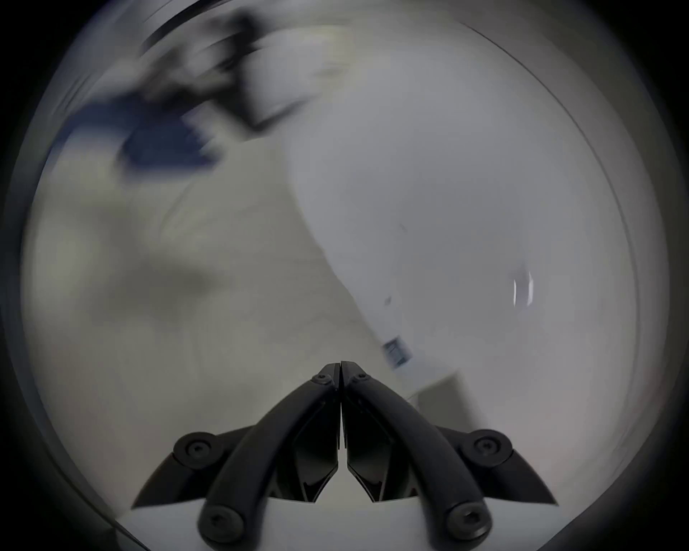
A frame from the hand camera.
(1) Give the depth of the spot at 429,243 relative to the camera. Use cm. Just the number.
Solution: 108.5
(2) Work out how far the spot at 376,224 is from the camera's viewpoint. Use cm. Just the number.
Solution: 115.1
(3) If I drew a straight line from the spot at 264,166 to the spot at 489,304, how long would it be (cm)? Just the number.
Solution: 160.2
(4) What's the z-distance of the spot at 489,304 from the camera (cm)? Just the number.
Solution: 101.2
